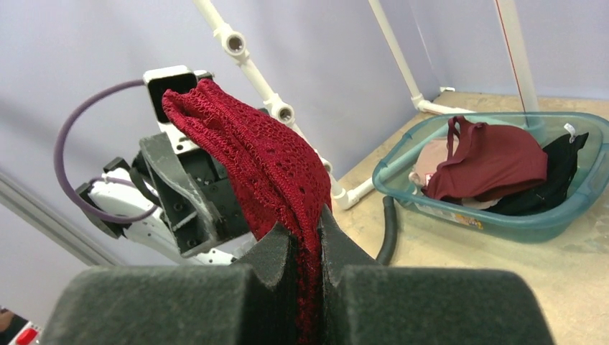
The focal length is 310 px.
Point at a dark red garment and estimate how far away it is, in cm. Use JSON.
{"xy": [495, 167], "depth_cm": 49.2}
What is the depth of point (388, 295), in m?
0.03
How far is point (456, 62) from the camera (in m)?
0.87
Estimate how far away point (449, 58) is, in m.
0.88
